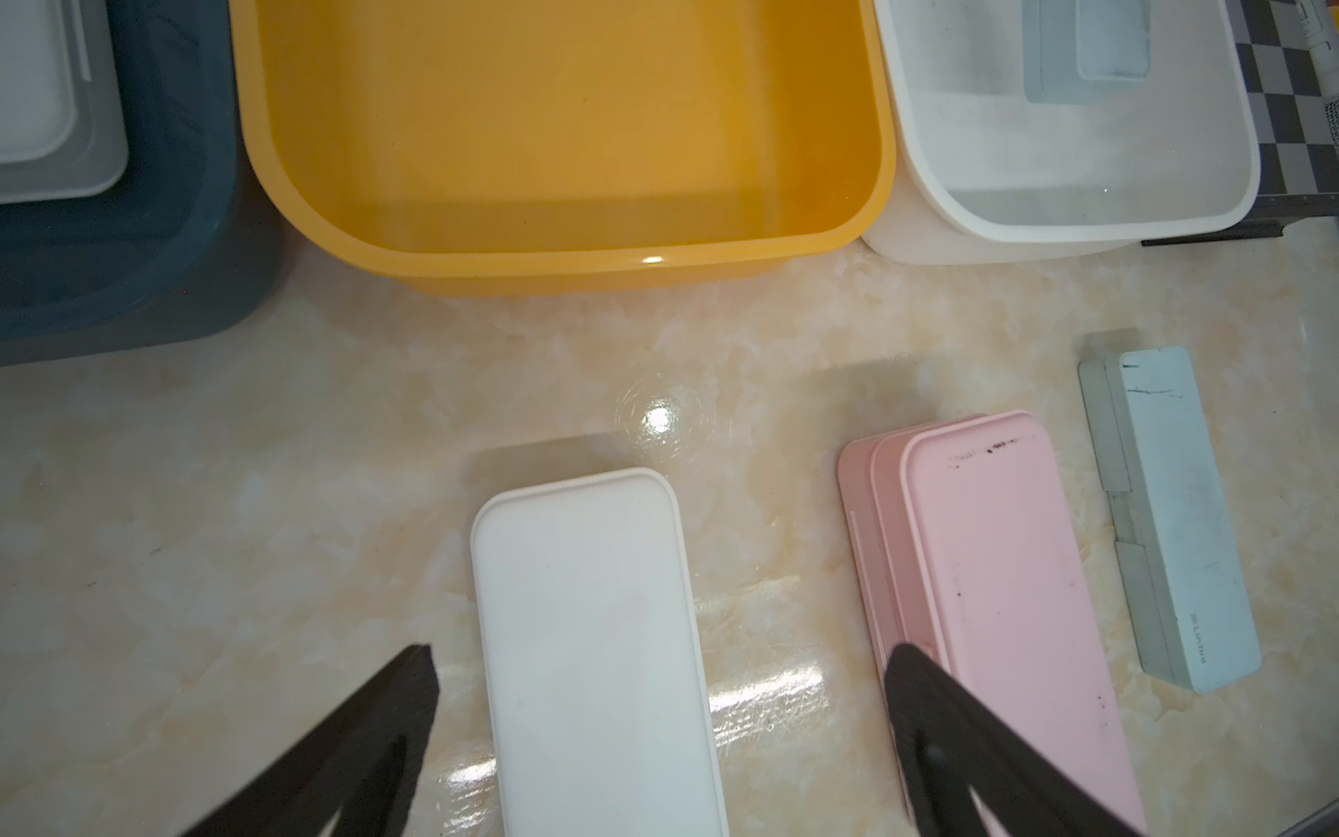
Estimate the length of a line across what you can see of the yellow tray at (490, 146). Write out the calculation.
Real size: about 24.3 cm
Edges: (247, 147), (894, 147)
Size in pixels = 894 - 247 = 647 px
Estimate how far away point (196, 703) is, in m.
0.186
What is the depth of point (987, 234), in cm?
21.6
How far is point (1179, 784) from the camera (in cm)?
29.6
